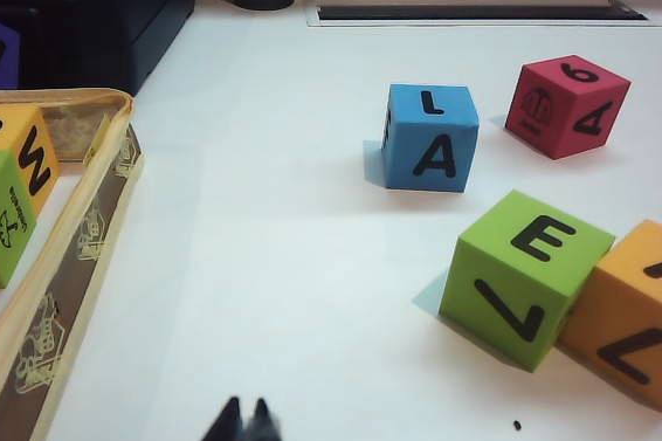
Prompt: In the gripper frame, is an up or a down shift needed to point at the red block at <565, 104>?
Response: Down

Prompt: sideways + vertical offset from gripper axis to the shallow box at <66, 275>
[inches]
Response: 3.8 inches to the left / 2.6 inches down

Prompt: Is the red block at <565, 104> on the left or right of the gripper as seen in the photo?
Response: Right

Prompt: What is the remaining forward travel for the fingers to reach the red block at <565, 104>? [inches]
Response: 11.0 inches

